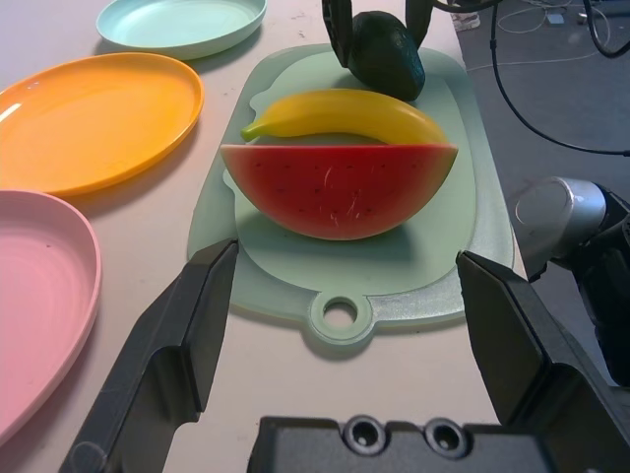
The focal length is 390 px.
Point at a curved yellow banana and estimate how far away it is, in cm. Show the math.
Pixel: (375, 115)
Edges: (263, 114), (430, 117)
Size in pixels = sqrt((430 - 263)^2 + (117 - 114)^2) = 167 px
True size ≈ 13.1 cm
Distance from the camera = focal length * true size / size in pixels = 390 * 13.1 / 167 = 30.6 cm
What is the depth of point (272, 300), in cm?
22.5
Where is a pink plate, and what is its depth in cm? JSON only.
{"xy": [49, 245], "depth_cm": 25.6}
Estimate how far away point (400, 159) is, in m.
0.20
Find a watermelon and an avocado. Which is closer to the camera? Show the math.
Watermelon: at (329, 192), depth ≈ 22.0 cm
Avocado: at (384, 61), depth ≈ 33.1 cm
Comparison: 22.0 < 33.1
Closer to the camera: watermelon
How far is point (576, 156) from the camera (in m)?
1.48
